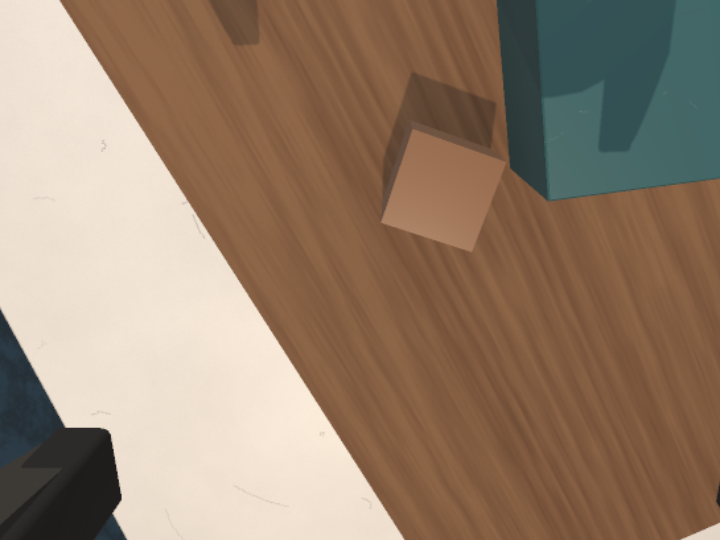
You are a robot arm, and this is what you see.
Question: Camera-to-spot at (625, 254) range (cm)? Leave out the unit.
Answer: 23.6

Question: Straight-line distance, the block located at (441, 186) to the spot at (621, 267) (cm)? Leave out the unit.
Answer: 9.2

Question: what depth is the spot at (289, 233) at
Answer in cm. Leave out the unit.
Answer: 24.0

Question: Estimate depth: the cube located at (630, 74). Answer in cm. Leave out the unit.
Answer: 15.8

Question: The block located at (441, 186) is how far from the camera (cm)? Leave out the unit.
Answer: 19.8

